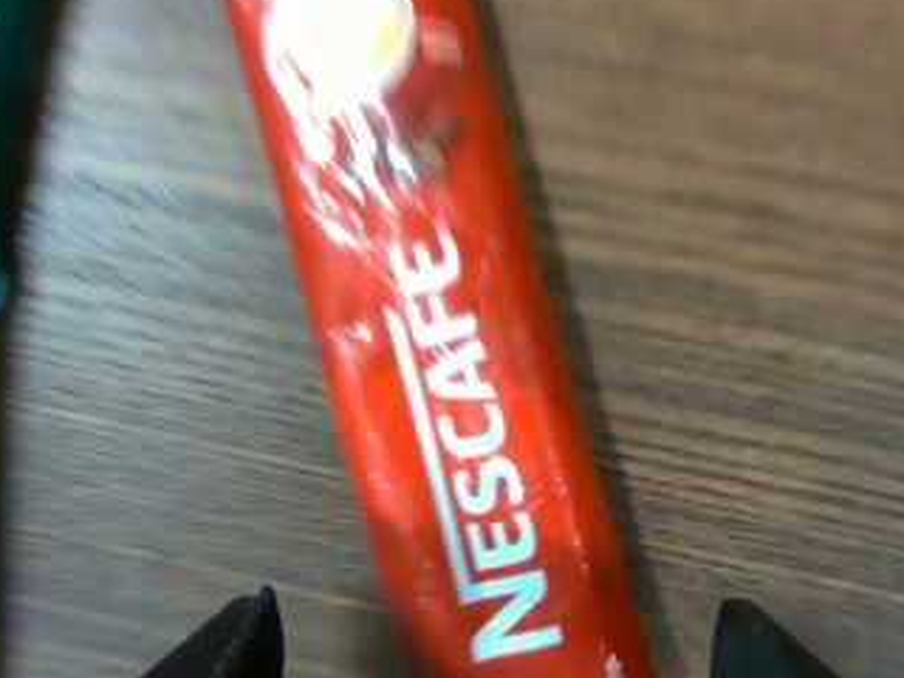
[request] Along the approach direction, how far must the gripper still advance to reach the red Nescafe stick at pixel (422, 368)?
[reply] Something like 1.9 centimeters.
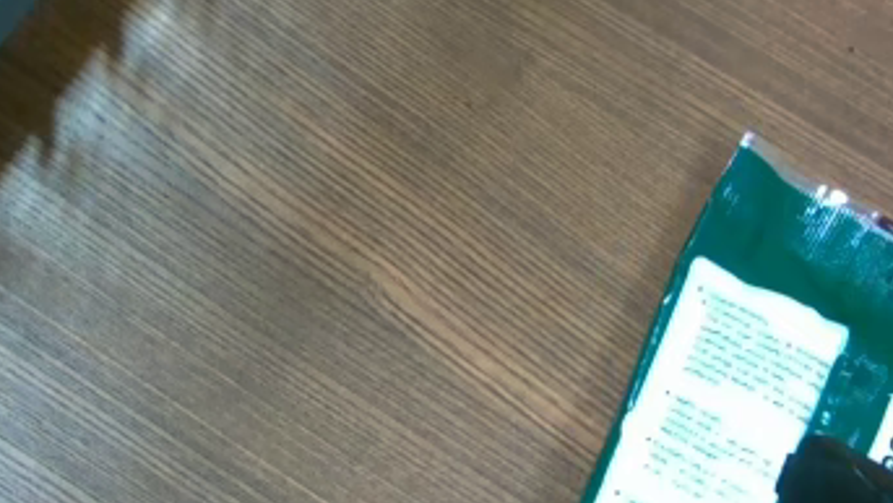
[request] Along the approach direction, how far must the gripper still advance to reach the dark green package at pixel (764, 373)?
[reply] Something like 13.9 centimeters.
